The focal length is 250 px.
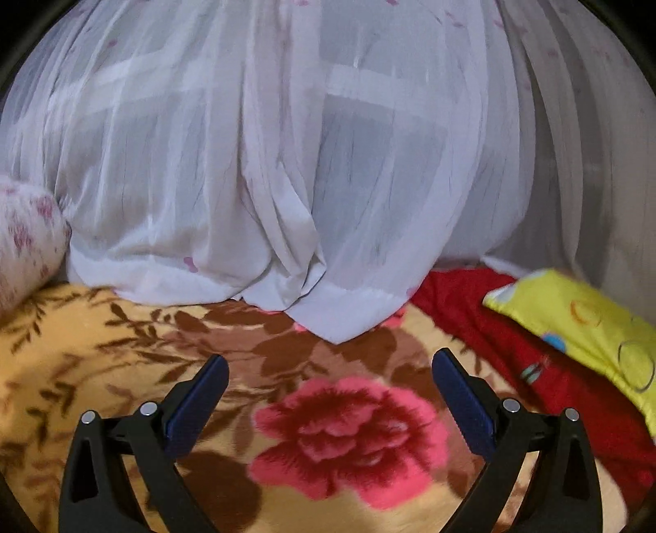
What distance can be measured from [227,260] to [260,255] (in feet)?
0.189

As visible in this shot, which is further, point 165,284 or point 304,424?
point 165,284

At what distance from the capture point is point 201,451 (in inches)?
6.66

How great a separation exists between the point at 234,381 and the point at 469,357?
34.1 centimetres

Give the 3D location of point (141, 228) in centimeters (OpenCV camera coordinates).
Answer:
(-36.0, -10.7, 37.3)

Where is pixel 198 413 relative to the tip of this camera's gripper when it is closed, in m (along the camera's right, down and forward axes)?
(-0.050, 0.011, -0.053)

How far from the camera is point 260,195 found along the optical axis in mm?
331

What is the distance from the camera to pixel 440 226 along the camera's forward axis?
0.360 meters

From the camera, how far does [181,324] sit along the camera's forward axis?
13.46 inches

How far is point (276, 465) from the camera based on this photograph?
0.574 feet

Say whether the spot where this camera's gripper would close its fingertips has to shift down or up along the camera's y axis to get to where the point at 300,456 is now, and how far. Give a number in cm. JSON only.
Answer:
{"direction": "down", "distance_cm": 11.8}

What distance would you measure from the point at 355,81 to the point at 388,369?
0.487 m

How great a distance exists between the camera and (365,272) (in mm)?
405

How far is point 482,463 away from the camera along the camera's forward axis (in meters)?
0.171

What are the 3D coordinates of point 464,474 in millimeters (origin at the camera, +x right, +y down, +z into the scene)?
(128, 182, 164)

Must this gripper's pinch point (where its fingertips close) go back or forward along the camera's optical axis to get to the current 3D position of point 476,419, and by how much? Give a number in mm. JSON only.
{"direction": "back", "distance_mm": 62}

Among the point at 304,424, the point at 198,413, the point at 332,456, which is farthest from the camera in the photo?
the point at 304,424

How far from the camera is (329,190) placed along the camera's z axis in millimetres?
425

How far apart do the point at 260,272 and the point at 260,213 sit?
119 millimetres

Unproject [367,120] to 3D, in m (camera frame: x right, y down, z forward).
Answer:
(0.067, -0.295, 0.381)

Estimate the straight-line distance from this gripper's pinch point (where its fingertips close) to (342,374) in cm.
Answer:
19.1

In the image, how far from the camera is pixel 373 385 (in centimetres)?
28.8

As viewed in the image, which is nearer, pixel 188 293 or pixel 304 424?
pixel 304 424

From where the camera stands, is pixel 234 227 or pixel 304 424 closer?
pixel 304 424

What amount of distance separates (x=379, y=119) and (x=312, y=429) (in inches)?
19.03

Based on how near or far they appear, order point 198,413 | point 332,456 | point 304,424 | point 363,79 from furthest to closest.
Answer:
1. point 363,79
2. point 304,424
3. point 332,456
4. point 198,413

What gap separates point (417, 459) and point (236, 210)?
407 millimetres
